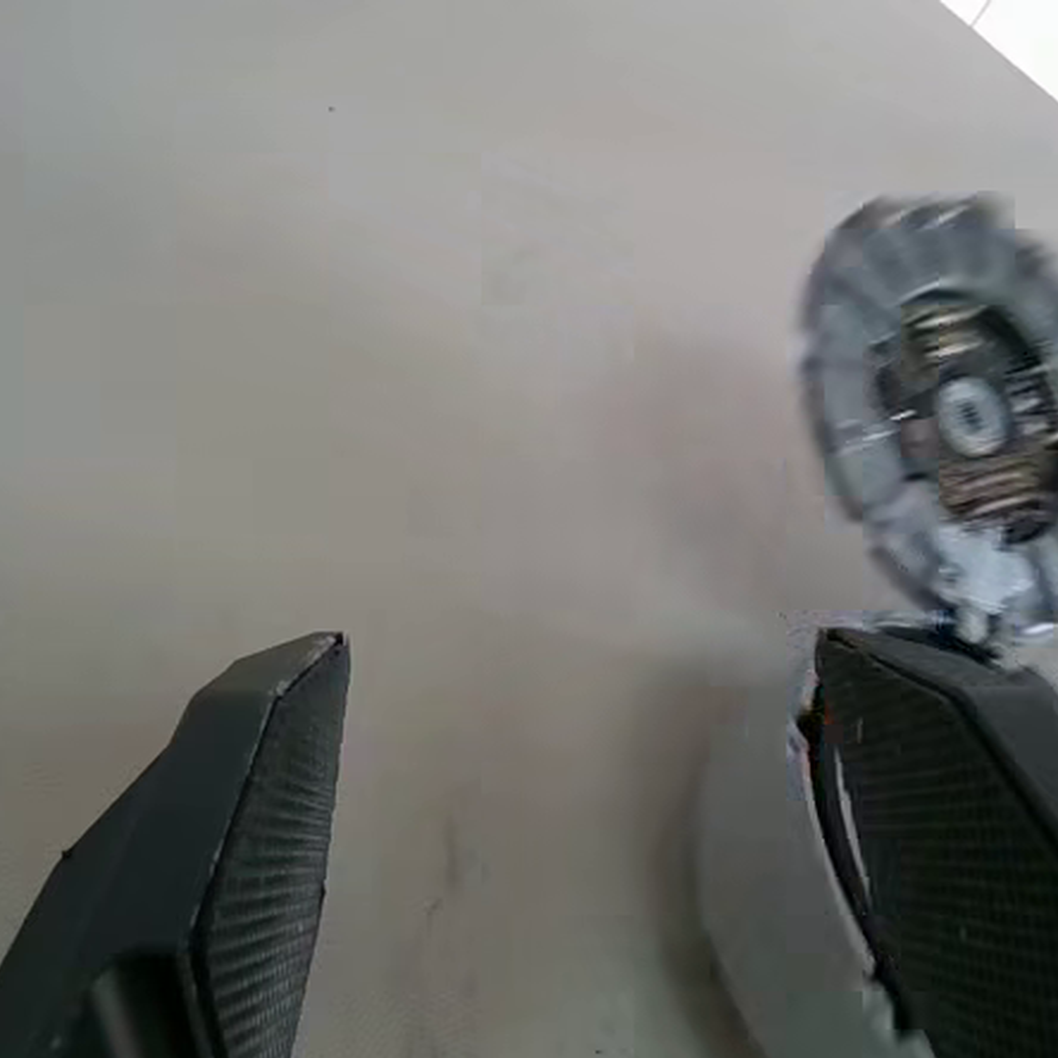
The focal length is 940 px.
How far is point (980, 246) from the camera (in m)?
0.177
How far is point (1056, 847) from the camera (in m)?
0.062
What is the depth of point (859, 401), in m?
0.157
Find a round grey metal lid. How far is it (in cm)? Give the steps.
Pixel: (966, 394)
Opposite edges: (898, 204), (1043, 625)
Size in the image = sqrt((1043 - 898)^2 + (625 - 204)^2) = 445 px
Real size ≈ 8.2 cm
Depth = focal length * real size / size in the image = 940 * 8.2 / 445 = 17.3 cm
